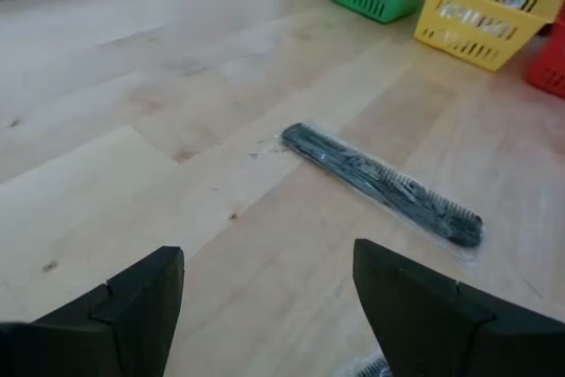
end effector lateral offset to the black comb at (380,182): 7.6 centimeters right
